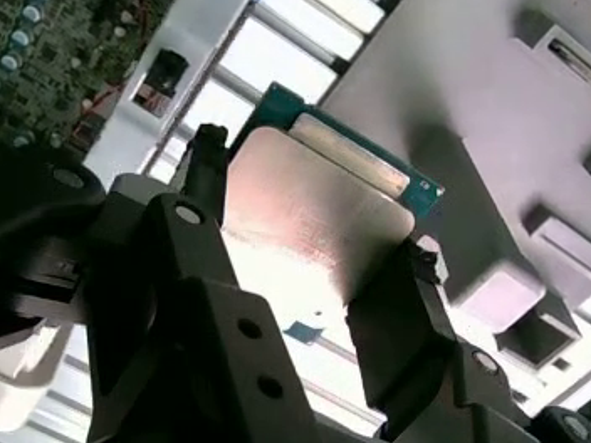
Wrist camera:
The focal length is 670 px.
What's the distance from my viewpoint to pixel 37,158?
10.5cm
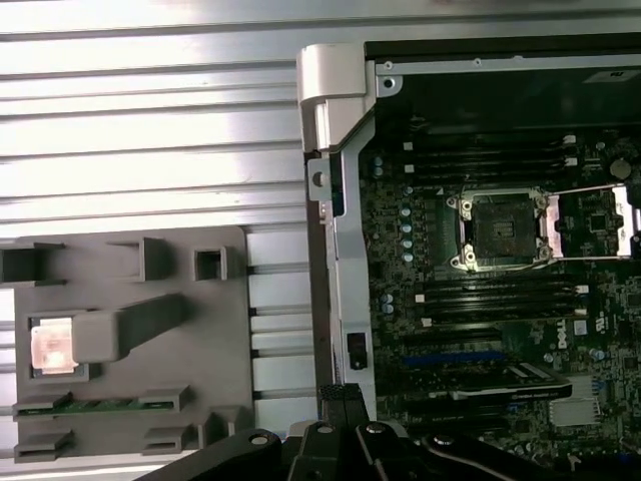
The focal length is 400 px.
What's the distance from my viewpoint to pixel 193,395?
37.1cm
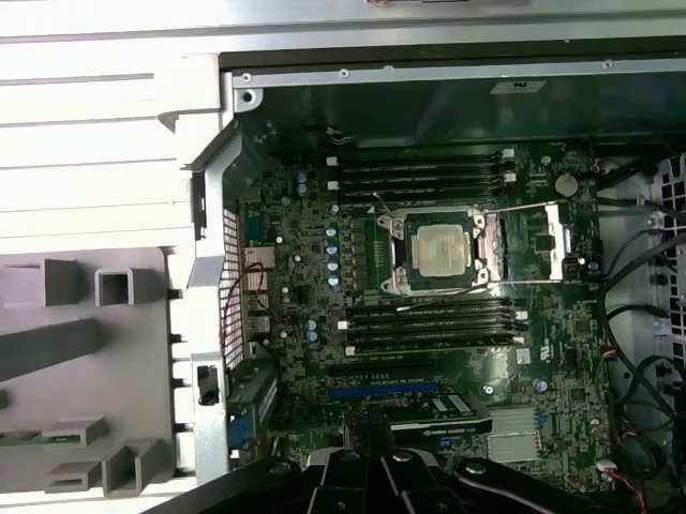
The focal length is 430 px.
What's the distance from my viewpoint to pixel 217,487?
9.9cm
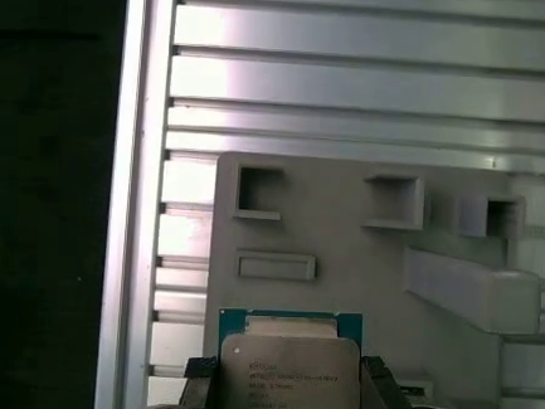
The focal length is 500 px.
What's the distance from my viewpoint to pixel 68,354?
117.9cm
